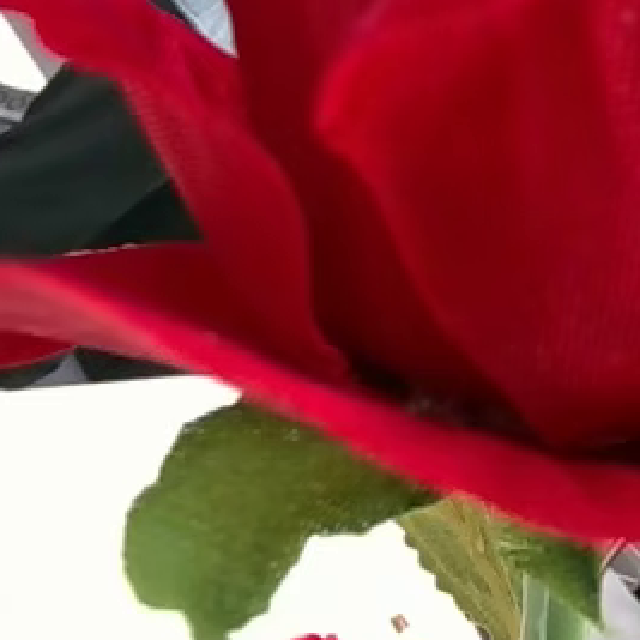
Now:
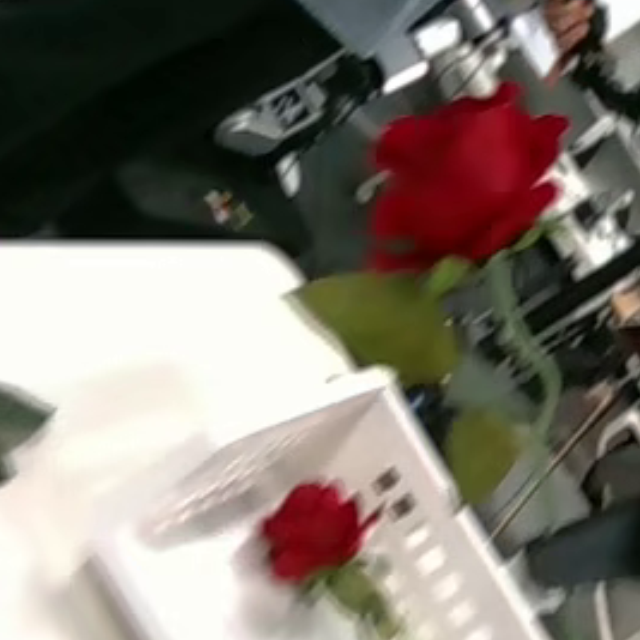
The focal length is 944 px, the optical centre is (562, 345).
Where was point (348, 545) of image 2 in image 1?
out of view
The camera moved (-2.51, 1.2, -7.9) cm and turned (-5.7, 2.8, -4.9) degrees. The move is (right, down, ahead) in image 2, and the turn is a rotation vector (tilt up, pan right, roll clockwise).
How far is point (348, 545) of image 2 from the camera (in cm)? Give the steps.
Match in image 1: out of view, so can't triangulate
Depth by eye ≈ 67.7 cm
